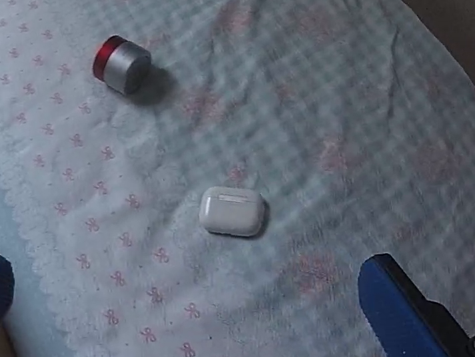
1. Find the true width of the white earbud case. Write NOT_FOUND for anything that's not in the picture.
Probably around 1.7 inches.
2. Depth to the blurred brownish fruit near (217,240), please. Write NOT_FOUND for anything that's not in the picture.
NOT_FOUND
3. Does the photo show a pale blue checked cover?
Yes.
